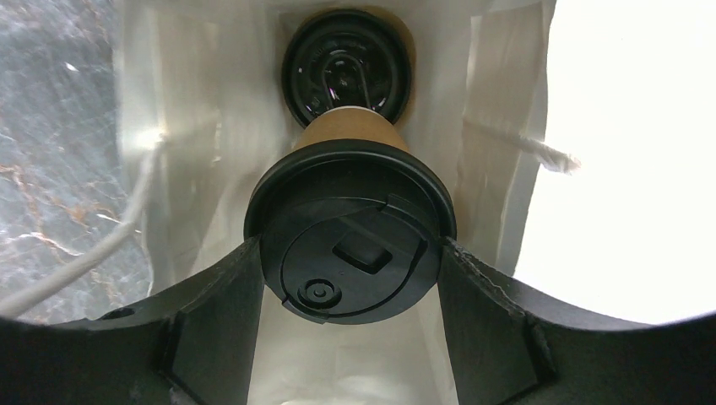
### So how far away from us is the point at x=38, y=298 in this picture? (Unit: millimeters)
269 millimeters

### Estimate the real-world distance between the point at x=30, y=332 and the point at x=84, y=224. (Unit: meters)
0.293 meters

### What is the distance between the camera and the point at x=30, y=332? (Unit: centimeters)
4.2 centimeters

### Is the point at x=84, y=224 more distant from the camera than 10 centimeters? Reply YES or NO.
YES

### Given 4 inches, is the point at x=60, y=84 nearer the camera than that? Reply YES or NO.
NO

